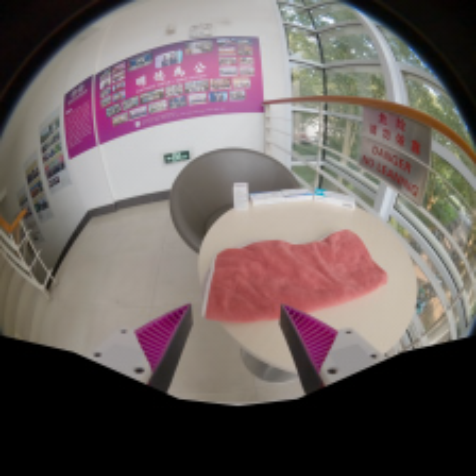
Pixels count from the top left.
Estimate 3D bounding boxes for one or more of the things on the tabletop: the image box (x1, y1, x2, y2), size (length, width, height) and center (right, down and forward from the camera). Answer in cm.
- red towel: [206, 230, 387, 321]; [36.1, 16.1, 3.5]; [12.5, 6.8, 34.1] cm

